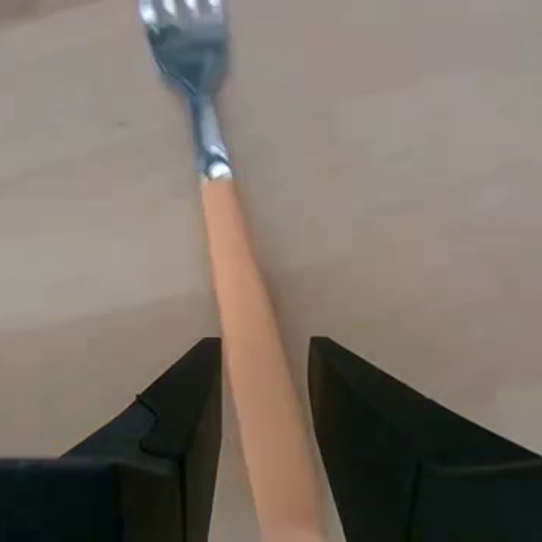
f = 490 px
- What's the left-right separation from the fingertips to the fork seen at column 231, row 286?
- 4 millimetres left
- would 20 millimetres of forward travel leave the gripper short of the fork seen at column 231, row 286
Reply YES or NO.
- YES
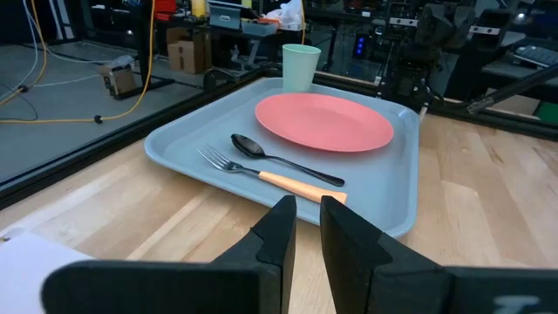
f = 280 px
- What's the left-right separation from the fingertips to the plate seen at column 323, row 122?
- 69 millimetres right
- would 600 millimetres of forward travel leave the gripper short of the plate seen at column 323, row 122
Reply YES or NO.
- NO
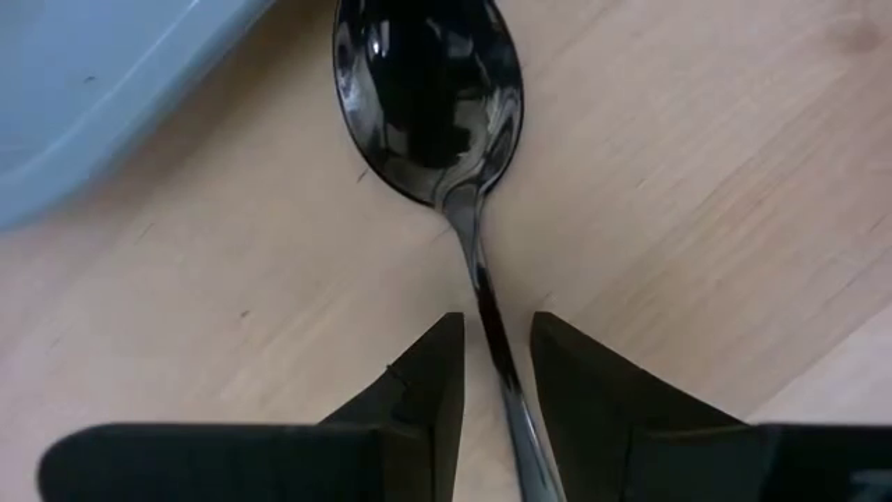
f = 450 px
- What's the left-right separation from the fingertips to the dark spoon seen at column 429, row 103?
- 15 millimetres left
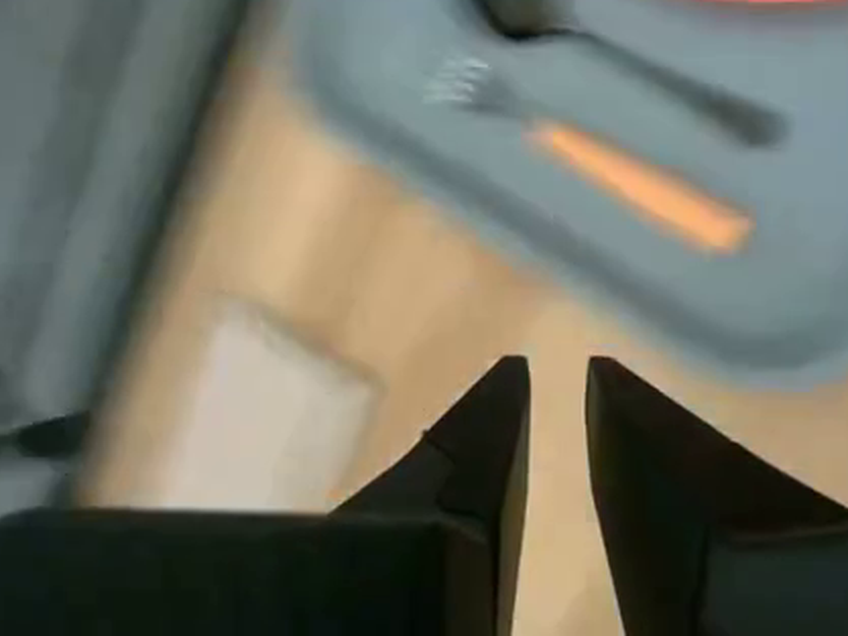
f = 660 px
- What's the left-right separation from the fingertips to the napkin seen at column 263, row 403?
- 151 millimetres left
